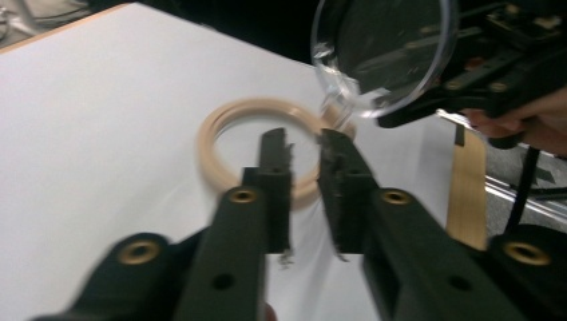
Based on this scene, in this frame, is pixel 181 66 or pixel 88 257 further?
pixel 181 66

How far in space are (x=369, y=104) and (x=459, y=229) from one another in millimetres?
185

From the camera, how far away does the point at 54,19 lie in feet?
5.10

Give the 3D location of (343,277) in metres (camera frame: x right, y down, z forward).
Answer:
(0.044, 0.087, 0.215)

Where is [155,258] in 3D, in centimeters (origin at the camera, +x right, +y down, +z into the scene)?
(-2.6, 2.0, 5.9)

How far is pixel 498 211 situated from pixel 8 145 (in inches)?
58.68

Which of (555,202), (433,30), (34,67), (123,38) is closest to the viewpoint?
(433,30)

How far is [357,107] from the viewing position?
167mm

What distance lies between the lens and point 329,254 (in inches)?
8.89

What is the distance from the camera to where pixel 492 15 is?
202 mm

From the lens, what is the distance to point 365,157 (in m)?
0.30

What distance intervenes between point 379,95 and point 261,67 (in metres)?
0.25

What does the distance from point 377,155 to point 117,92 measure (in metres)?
0.29

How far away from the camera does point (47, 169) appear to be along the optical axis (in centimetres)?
24.1

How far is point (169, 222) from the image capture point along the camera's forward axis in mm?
226

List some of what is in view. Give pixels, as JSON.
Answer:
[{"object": "ring", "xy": [221, 134]}]

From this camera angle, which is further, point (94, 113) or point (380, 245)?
point (94, 113)

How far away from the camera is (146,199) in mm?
235
